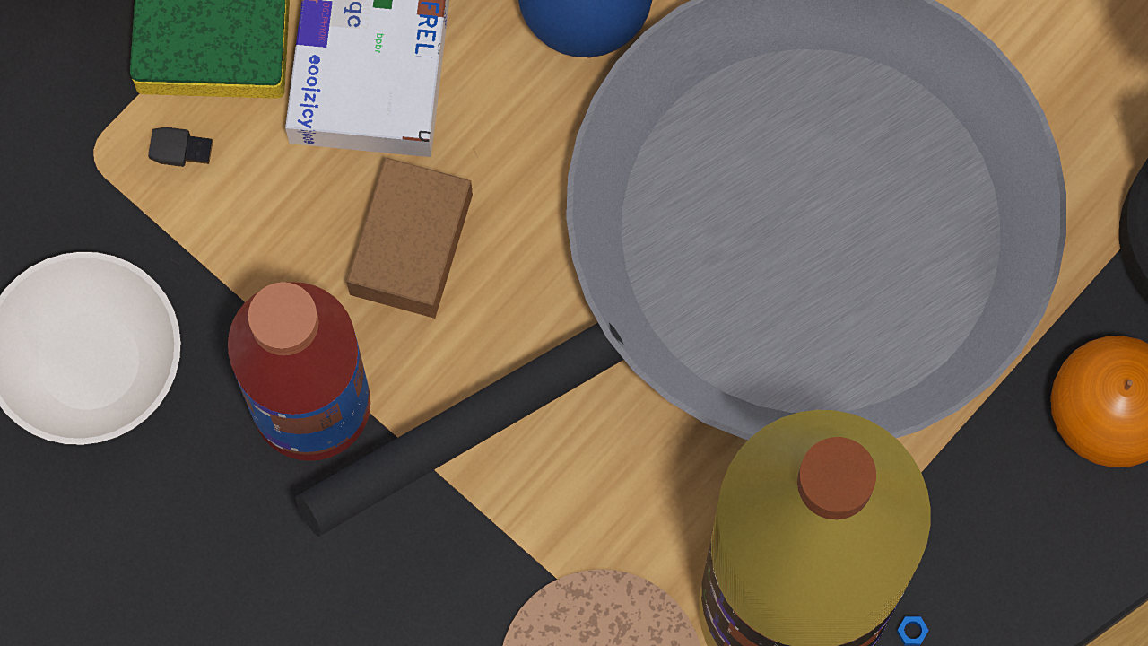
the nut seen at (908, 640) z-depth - 5.4 ft.
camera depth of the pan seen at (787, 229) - 5.6 ft.
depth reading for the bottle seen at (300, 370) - 5.1 ft.
